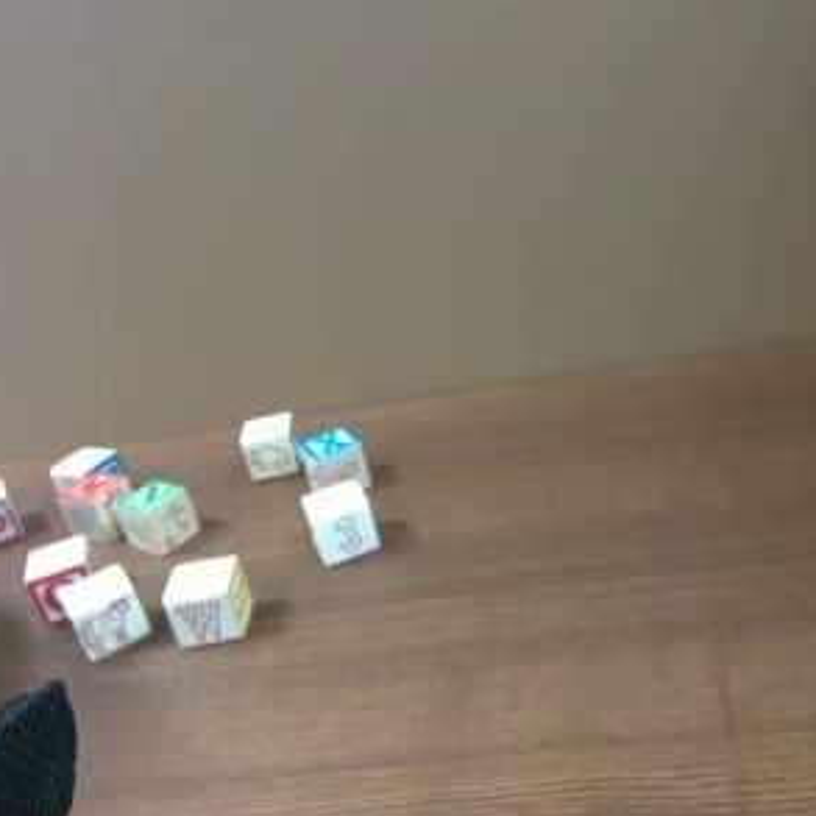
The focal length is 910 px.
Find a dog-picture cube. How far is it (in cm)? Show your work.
Position in the image: (101, 602)
Edge pixels: (87, 576), (123, 648)
Span in the image = √((123 − 87)² + (648 − 576)²) = 80 px
True span ≈ 3.9 cm
Distance from the camera = focal length × true span ÷ span in the image = 910 × 3.9 ÷ 80 = 44.4 cm
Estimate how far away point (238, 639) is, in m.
0.42
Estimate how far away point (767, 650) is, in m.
0.36
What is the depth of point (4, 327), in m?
0.62
